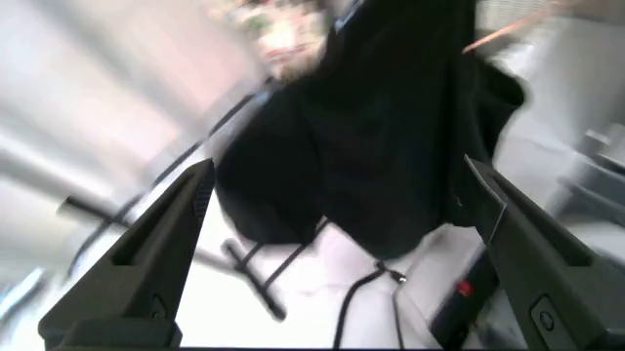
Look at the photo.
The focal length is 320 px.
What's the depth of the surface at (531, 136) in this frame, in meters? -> 1.110 meters.
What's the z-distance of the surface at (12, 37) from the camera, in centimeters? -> 100.5 centimeters.
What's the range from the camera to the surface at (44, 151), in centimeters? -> 123.8 centimeters.
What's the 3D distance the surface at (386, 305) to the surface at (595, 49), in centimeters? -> 122.9 centimeters.
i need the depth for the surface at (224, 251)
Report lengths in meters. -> 1.303 meters.
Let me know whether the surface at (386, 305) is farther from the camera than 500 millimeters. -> Yes.
